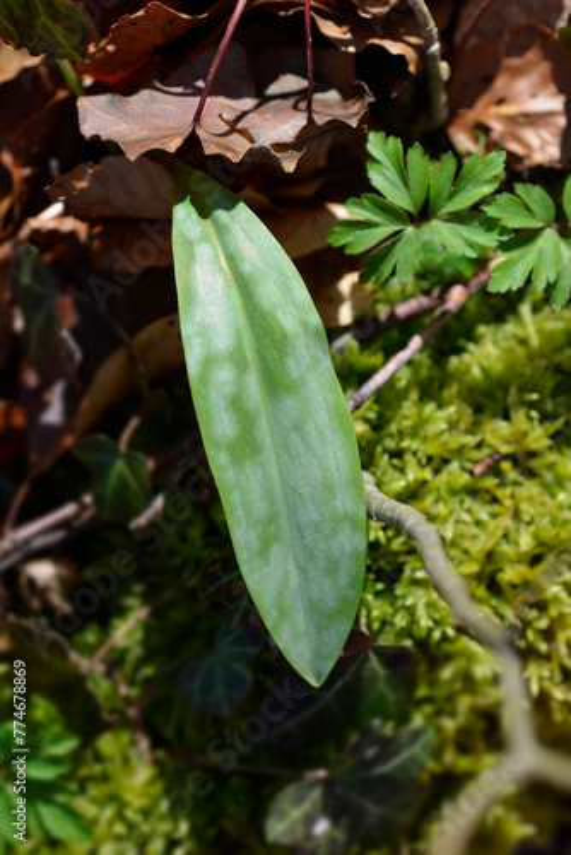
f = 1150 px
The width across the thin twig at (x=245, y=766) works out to 2 millimeters.
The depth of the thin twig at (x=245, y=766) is 256 millimeters.
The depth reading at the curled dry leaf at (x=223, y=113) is 231 millimeters.
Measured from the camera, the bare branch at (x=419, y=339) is 244 millimeters away.
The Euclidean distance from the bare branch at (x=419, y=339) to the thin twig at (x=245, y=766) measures 102 millimeters.
